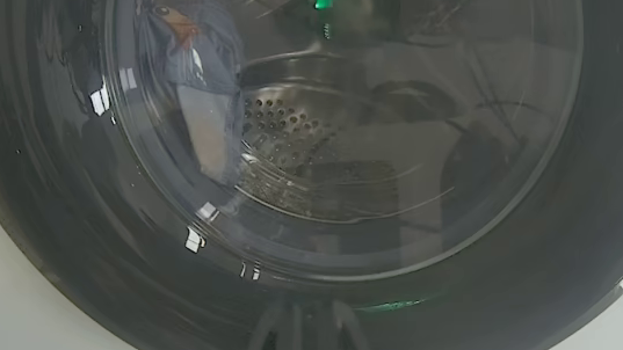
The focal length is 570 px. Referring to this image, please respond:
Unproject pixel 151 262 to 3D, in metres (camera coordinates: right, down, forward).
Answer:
(-0.106, 0.059, 0.370)

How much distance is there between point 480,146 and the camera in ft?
1.202

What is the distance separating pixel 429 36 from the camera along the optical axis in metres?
0.363

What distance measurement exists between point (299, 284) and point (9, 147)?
0.659 feet

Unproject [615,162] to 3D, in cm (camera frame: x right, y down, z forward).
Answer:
(18.0, -0.7, 32.9)

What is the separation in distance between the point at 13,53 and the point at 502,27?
0.284m

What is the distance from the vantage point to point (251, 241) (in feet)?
1.318

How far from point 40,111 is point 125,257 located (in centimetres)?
10.4

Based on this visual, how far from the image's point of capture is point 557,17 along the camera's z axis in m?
0.332

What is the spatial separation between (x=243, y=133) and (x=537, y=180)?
0.204 meters

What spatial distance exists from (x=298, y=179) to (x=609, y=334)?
10.01 inches

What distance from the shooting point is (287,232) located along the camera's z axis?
1.339ft

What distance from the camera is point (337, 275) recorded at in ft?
1.275

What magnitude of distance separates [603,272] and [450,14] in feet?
0.617

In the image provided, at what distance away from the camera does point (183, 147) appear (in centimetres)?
39.9

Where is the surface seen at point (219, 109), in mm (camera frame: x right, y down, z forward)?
(-66, -46, 408)

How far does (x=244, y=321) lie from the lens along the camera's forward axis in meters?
0.380

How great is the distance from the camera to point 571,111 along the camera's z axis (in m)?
0.343
